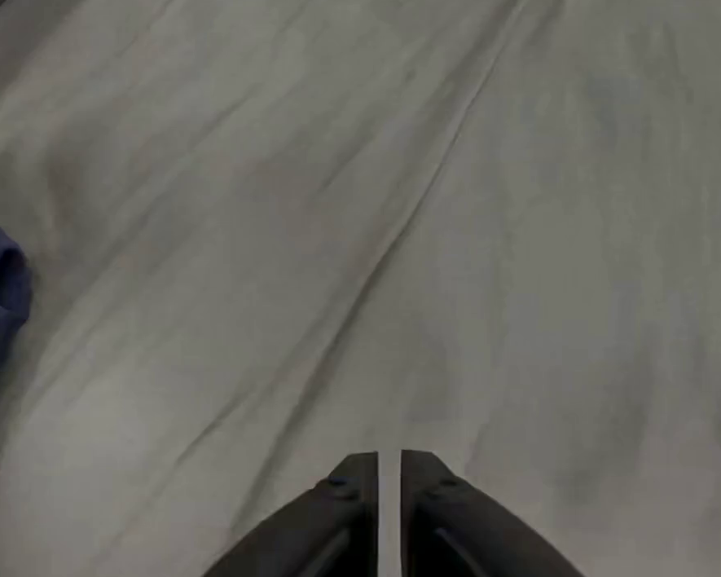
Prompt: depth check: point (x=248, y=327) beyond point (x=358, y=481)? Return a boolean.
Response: true

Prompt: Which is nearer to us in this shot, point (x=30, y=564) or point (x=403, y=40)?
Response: Point (x=30, y=564), I think.

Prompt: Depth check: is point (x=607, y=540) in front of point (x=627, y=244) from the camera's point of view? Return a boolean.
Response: true

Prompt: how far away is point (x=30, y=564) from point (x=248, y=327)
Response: Looks like 15.1 cm.

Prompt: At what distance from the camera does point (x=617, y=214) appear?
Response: Roughly 17.6 cm from the viewpoint.

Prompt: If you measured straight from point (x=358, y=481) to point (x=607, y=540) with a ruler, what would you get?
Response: Straight line: 10.2 cm.

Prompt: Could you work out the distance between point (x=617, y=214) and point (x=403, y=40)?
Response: ~14.7 cm

